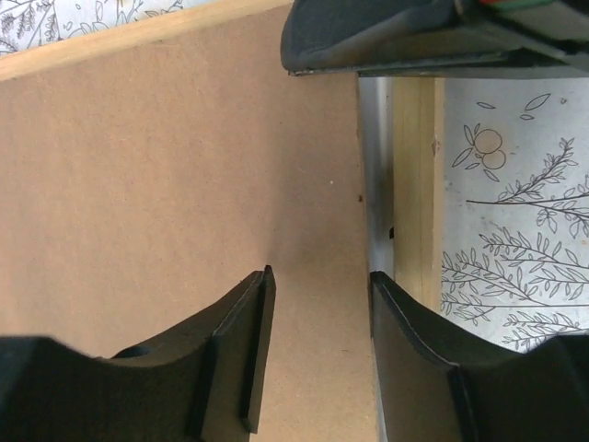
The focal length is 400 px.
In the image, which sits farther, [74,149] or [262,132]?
[74,149]

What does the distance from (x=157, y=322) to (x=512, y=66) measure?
199 mm

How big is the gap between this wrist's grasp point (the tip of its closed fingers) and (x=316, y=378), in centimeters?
5.0

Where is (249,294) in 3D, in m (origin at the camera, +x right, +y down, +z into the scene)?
(-0.013, 0.021, 0.115)

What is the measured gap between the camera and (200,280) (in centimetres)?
19.3

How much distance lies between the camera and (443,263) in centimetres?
17.2

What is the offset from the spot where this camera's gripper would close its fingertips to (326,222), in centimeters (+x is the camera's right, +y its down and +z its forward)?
(0.3, -2.0, 0.5)

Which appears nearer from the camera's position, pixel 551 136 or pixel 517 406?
pixel 517 406

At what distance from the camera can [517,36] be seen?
6.0cm

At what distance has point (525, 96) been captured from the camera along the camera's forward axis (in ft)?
0.468

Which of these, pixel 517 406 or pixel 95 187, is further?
pixel 95 187

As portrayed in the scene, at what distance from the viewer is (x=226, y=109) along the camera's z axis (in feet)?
0.540

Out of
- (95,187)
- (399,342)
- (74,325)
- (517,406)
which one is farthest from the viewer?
(74,325)

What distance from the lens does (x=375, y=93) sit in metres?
0.151

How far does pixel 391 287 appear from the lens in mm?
117

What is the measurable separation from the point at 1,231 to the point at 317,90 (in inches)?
10.35

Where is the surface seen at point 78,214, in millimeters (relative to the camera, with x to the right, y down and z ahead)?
(-121, -4, 233)

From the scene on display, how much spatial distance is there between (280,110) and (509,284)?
11.9 cm

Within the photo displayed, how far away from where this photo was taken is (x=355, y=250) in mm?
150

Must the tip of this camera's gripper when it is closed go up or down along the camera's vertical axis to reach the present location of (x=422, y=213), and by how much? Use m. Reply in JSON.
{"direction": "up", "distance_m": 0.024}

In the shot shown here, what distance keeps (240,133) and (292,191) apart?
0.106 ft

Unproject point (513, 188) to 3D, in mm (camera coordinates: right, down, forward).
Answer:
(88, -13, 151)

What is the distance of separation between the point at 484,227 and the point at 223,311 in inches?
4.57

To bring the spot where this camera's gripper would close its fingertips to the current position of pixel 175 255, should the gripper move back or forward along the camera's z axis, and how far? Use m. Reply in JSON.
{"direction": "forward", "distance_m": 0.050}

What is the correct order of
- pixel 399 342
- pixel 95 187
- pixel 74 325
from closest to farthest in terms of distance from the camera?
pixel 399 342 → pixel 95 187 → pixel 74 325

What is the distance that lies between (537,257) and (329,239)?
0.280ft

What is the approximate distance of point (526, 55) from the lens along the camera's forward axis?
7.9 cm
